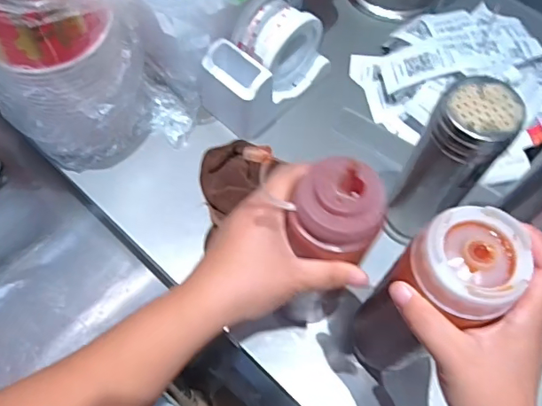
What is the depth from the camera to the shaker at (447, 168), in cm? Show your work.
Opposite edges: (507, 84), (385, 226)
True size parallel to the image plane ≈ 16.7 cm
Size in the image = √((507 - 385)² + (226 - 84)²) = 187 px
Focal length ≈ 500 px
Distance from the camera = focal length × true size / size in the image = 500 × 16.7 / 187 = 44.7 cm
